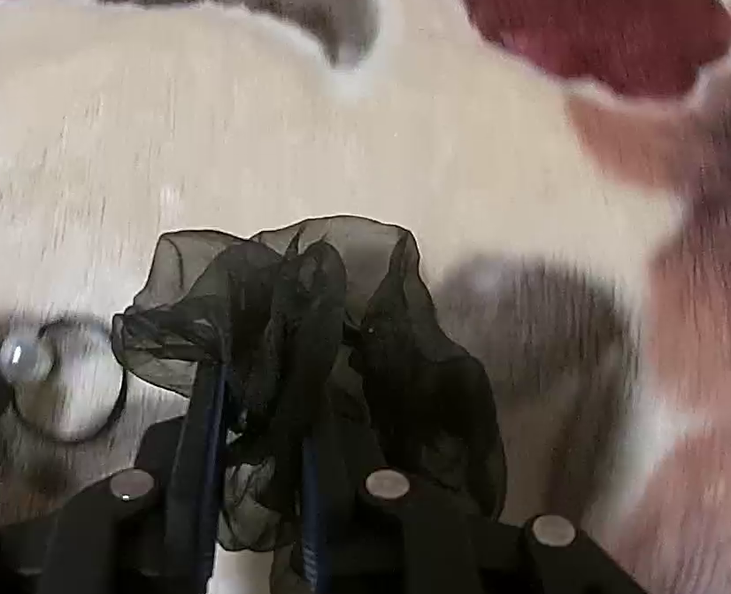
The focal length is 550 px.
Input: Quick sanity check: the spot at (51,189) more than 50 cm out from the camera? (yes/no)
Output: No.
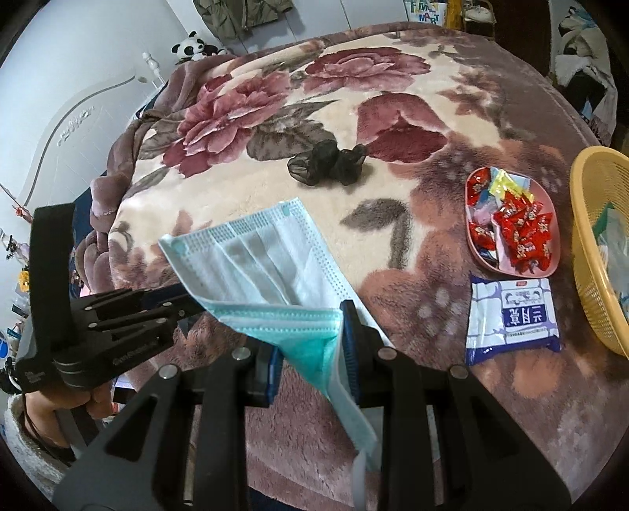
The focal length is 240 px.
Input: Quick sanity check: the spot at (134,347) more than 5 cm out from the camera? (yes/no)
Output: Yes.
